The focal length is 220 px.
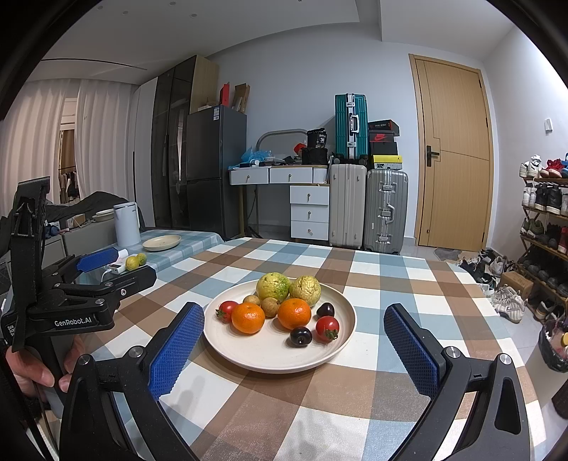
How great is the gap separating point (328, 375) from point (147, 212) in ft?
11.08

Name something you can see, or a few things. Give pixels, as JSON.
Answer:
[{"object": "cream plate", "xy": [340, 340]}]

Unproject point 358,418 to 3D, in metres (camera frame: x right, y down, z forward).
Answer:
(0.057, 0.155, 0.143)

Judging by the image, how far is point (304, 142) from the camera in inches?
83.37

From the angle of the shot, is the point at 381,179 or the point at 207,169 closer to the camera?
the point at 381,179

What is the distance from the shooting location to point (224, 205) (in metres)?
2.10

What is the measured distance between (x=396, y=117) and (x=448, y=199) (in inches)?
40.12

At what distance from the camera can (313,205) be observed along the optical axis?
185.7 cm

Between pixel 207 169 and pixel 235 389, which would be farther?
pixel 207 169

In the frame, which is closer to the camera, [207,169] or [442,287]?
[442,287]

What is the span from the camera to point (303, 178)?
5.988 feet

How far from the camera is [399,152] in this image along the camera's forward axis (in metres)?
1.90

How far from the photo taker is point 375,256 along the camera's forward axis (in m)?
0.54

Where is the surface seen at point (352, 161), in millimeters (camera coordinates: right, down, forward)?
(489, -708, 1698)

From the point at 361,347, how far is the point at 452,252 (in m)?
2.31

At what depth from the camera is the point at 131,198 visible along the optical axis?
105.23 inches

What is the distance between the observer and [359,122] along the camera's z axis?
5.121ft

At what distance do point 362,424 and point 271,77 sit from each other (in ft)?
9.50
